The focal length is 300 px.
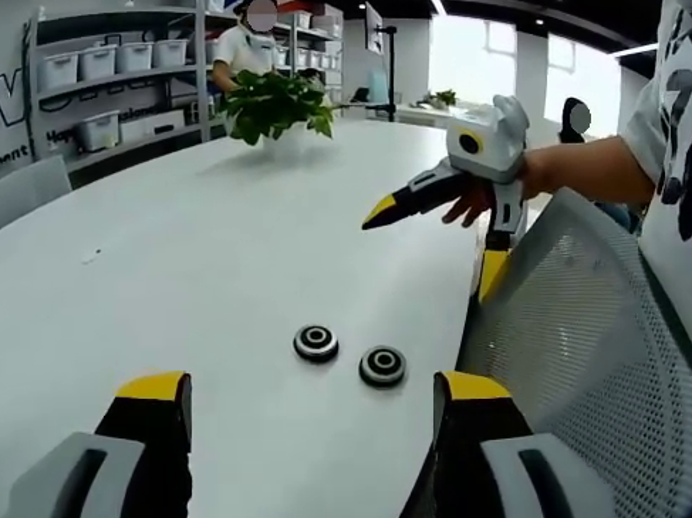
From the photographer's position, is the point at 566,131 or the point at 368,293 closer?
the point at 368,293

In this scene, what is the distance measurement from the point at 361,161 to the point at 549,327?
80.0 cm

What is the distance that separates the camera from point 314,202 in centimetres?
62.4

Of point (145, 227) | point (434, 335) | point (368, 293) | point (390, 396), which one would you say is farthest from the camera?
point (145, 227)

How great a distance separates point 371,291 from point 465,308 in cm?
12.4

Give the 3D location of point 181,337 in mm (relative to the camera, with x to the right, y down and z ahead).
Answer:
(-182, 91, 293)

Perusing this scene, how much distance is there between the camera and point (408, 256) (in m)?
0.457

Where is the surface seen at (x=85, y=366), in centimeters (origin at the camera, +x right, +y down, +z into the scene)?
(-28.7, 13.1, 22.7)

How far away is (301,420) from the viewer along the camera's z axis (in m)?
0.230

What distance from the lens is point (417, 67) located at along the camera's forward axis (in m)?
4.582

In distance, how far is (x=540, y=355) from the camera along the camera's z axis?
0.725ft

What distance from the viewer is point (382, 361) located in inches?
10.59

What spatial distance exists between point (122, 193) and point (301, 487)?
0.865 metres

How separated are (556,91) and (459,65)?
1.869 meters

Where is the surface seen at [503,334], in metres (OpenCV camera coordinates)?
(0.176, 0.086, 0.296)

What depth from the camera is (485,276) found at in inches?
9.28

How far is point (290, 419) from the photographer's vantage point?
0.754ft

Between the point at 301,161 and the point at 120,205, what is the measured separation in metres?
0.566

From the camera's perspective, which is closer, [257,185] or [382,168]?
[257,185]

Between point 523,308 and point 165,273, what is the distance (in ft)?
1.552

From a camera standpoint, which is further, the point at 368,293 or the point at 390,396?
the point at 368,293

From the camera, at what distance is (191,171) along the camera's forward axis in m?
0.831

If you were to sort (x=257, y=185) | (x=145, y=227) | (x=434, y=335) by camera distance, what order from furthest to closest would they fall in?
(x=257, y=185) > (x=145, y=227) > (x=434, y=335)
